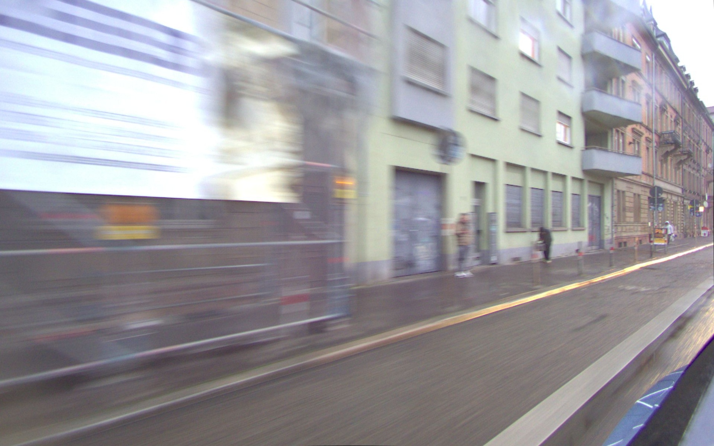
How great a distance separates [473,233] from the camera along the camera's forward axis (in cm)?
1020

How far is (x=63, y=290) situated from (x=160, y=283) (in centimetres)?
119

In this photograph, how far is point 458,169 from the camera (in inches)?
435

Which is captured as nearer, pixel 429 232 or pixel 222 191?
pixel 222 191

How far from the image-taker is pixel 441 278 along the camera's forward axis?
9.46m

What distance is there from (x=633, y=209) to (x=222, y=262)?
26327mm

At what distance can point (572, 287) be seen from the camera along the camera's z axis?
8.91 m

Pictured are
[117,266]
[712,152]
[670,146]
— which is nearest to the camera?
[117,266]

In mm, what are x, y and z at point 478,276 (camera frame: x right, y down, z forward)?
(3372, 1496, 9904)

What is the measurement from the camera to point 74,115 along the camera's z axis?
3.17m

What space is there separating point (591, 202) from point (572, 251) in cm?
353

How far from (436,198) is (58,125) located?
9170 mm

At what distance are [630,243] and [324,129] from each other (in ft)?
82.5

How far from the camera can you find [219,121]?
403 cm

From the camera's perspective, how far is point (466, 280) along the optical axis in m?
9.22

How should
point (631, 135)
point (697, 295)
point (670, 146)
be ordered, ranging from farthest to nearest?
point (670, 146) → point (631, 135) → point (697, 295)

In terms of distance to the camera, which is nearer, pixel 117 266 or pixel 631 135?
pixel 117 266

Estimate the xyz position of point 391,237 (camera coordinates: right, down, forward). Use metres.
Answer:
(0.96, 0.45, 9.17)

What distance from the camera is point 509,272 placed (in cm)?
1070

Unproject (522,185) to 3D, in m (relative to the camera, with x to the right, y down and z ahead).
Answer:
(6.54, -1.23, 14.15)

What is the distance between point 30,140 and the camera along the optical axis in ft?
9.77

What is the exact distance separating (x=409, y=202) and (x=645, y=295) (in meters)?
5.49

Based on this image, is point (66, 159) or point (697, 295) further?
point (697, 295)
